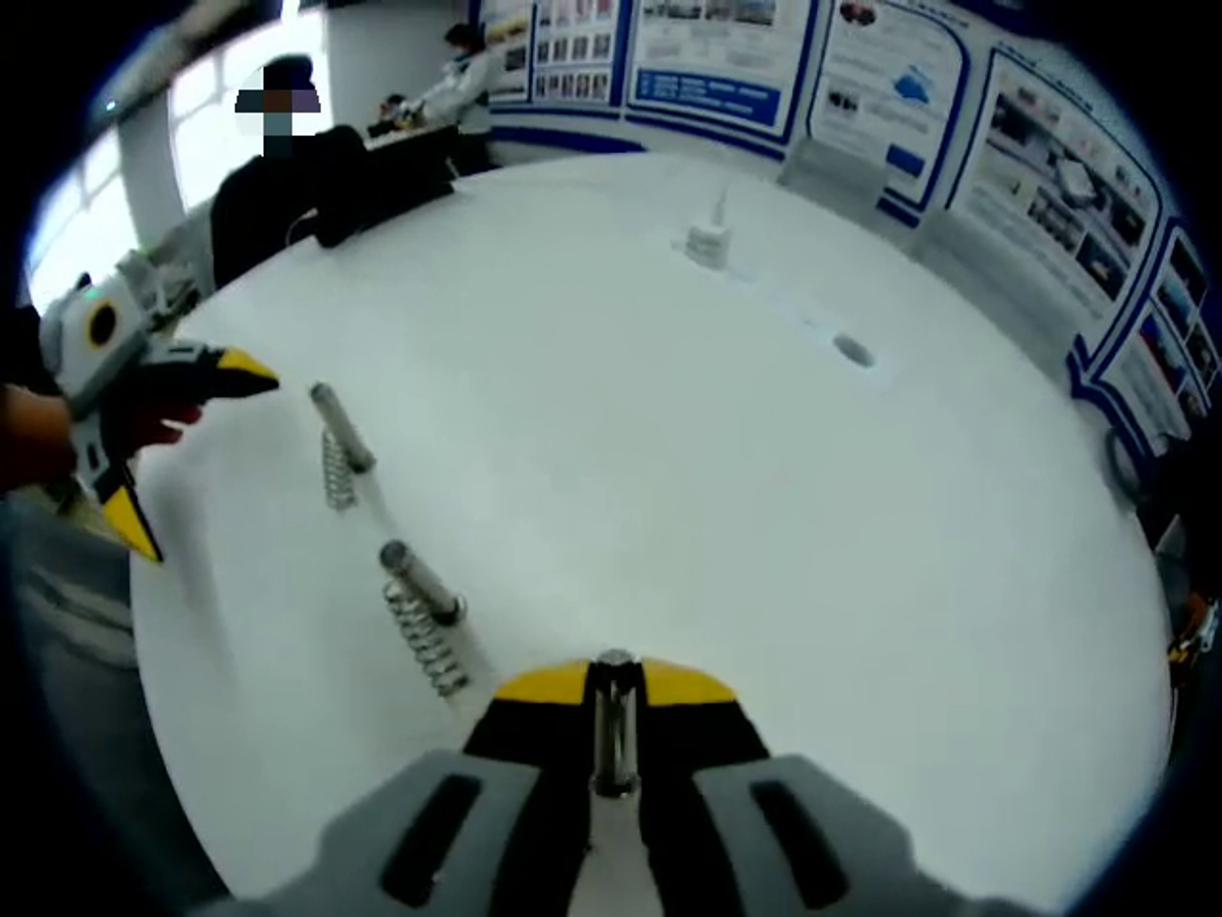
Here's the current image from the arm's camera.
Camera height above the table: 16.5 cm
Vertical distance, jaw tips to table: 2.8 cm
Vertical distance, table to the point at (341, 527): 0.0 cm
